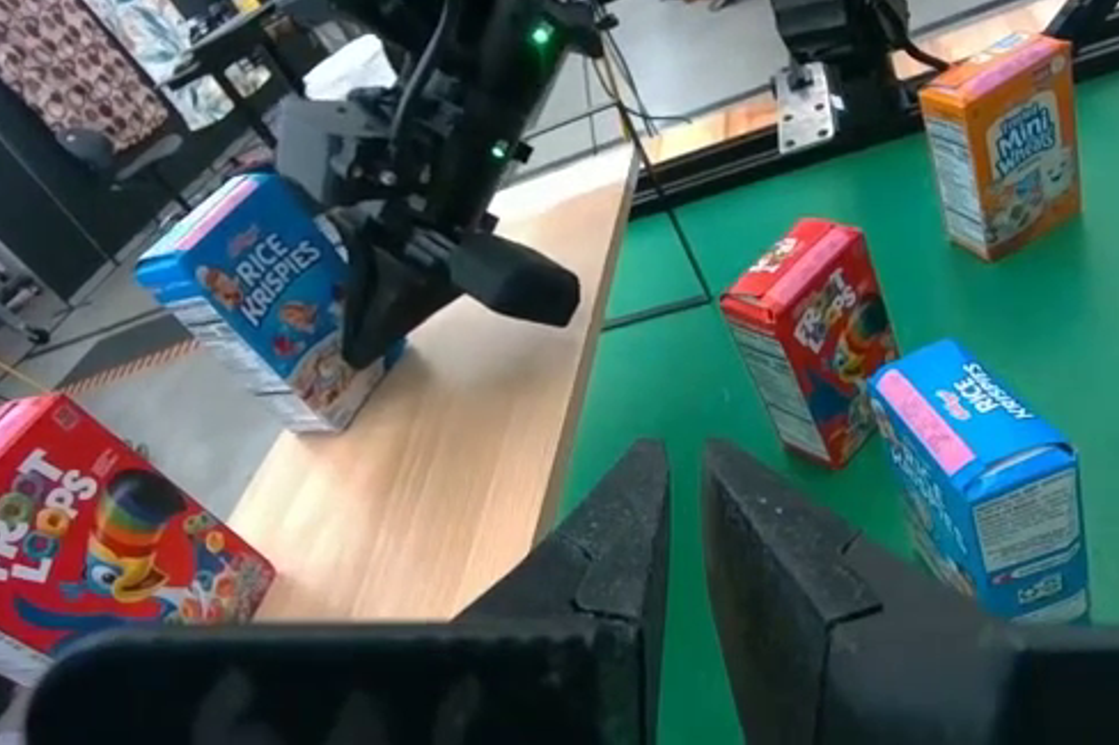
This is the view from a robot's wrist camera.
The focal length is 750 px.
For a two-finger grasp, how wide is the orange cereal box located at (1000, 99) in centimeters? Roughly is fine. 9 centimeters
How long is the orange cereal box located at (1000, 99) from one end to the other in centimeters? Roughly is fine. 13 centimeters
Please give distance of the red cereal box located at (47, 546) from the orange cereal box located at (1000, 99). (in centimeters) Roughly is fine. 50 centimeters
